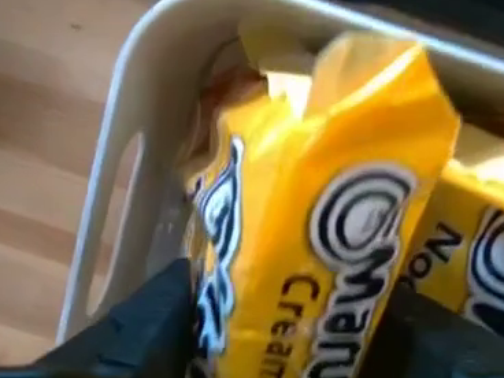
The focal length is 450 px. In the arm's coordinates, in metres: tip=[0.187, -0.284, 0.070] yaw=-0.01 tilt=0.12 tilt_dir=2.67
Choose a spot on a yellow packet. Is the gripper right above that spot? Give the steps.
Yellow packet: at (329, 297)
Going straight down, the gripper lands at: (270, 277)
Gap right in the image ≈ 0.010 m
Gap up in the image ≈ 0.016 m (measured in the arm's xy plane; from this camera angle, the point appears below the landing spot)
Image right, in the arm's axes = (cos(yaw), sin(yaw)) = (cos(-0.01), sin(-0.01)) = (1.000, -0.010)
Image up, in the arm's axes = (-sin(yaw), cos(yaw)) = (0.010, 1.000)
Move = gap right * image right + gap up * image up = 0.010 * (1.000, -0.010) + 0.016 * (0.010, 1.000) = (0.010, 0.016) m
New position = tip + move = (0.187, -0.284) + (0.010, 0.016) = (0.197, -0.268) m
Distance to move = sqrt(0.010^2 + 0.016^2) = 0.019 m
Lined up (within 0.02 m)? 0.019 < 0.02, so yes
